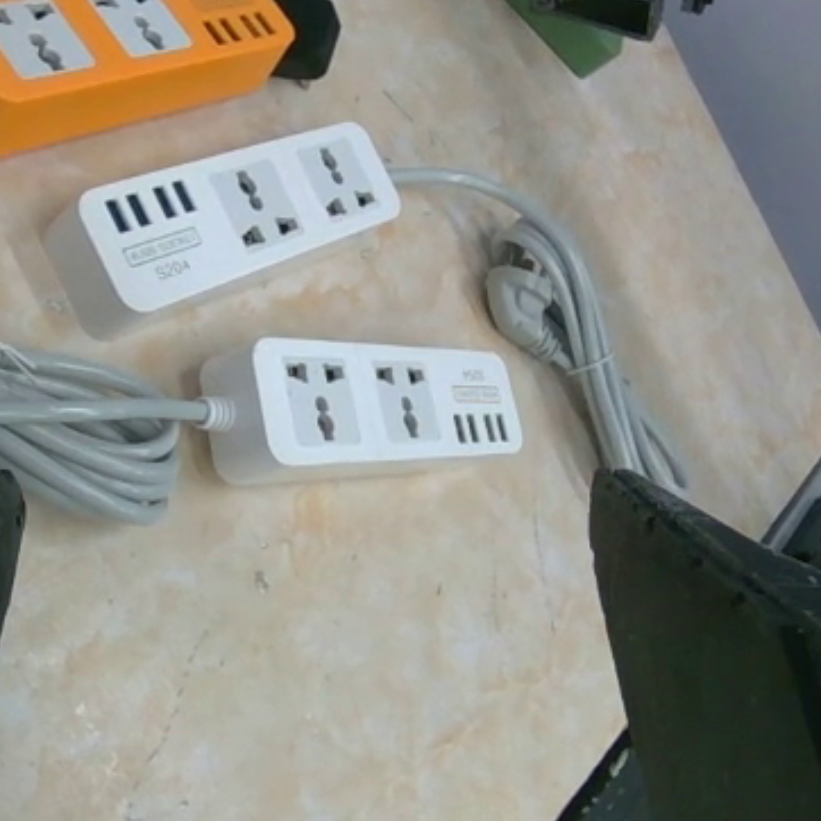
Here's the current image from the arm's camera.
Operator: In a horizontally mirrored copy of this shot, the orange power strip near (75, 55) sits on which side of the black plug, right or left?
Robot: Right
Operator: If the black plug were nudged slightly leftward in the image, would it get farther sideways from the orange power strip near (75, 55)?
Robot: No
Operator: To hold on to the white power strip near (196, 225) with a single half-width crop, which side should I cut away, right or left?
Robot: Right
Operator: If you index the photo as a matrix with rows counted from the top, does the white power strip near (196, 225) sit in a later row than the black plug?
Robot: Yes
